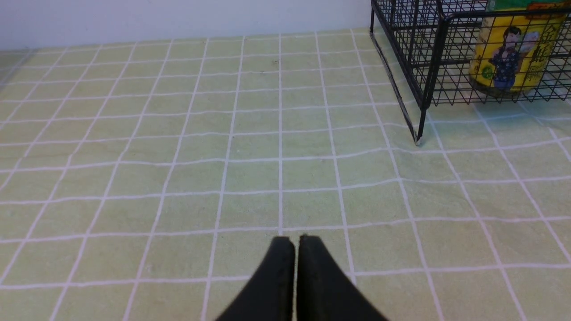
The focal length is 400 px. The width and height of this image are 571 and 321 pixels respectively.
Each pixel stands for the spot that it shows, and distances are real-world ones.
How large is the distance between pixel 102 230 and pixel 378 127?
253 mm

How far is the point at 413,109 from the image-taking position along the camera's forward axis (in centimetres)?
40.0

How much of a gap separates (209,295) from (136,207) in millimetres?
105

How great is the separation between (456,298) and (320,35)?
39.0 cm

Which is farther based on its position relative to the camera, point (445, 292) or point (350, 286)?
point (445, 292)

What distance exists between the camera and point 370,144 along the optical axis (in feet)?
1.192

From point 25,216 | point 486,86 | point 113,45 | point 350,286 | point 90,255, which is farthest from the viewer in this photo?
point 113,45

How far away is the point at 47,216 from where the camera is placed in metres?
0.318

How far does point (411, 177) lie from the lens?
330 millimetres

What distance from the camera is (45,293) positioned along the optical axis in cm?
26.7

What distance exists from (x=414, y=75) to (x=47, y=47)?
0.482 m

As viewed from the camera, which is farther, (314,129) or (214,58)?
(214,58)

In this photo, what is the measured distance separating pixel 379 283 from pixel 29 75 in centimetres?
47.6

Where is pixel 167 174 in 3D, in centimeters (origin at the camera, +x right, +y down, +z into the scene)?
(-10.3, 0.7, 34.8)

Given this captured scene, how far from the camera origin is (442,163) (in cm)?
34.0

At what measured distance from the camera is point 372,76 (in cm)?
45.6

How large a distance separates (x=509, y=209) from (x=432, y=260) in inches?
3.14

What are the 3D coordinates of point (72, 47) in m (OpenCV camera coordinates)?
(-0.289, -0.159, 0.545)

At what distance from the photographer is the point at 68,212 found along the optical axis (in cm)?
32.0

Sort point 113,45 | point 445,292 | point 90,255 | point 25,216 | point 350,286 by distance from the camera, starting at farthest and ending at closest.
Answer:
point 113,45 > point 25,216 > point 90,255 > point 445,292 > point 350,286

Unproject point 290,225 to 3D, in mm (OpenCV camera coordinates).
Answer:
(2, 45, 299)

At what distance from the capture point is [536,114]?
384 mm

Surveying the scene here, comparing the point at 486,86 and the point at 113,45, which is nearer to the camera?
the point at 486,86
